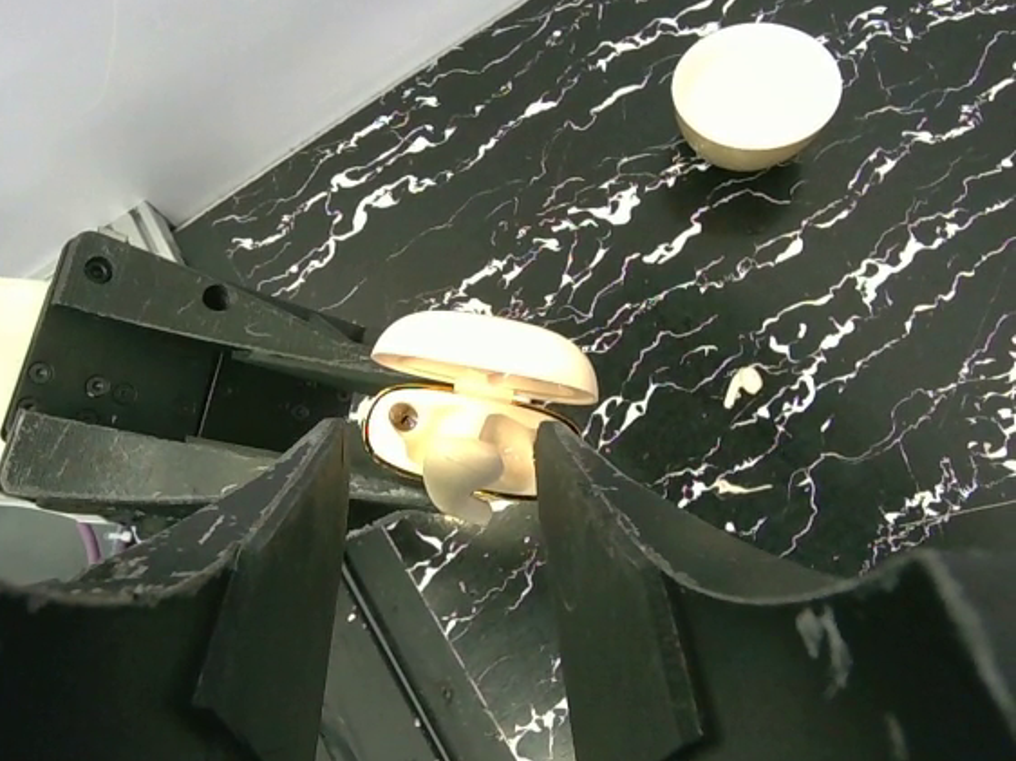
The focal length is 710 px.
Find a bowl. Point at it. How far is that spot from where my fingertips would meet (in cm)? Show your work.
Where the fingertips would meet: at (436, 432), depth ≈ 14.9 cm
Bowl: at (756, 89), depth ≈ 54.5 cm
Ahead = object depth − fingertip depth = 54.5 − 14.9 = 39.6 cm
Right of the fingertips ≈ 24.4 cm
Down from the fingertips ≈ -21.4 cm
Distance = √(ahead² + right² + down²) = √(39.6² + 24.4² + (-21.4)²) = 51.2 cm
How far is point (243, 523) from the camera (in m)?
0.090
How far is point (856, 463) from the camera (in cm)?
45.9
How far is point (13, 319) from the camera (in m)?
0.200
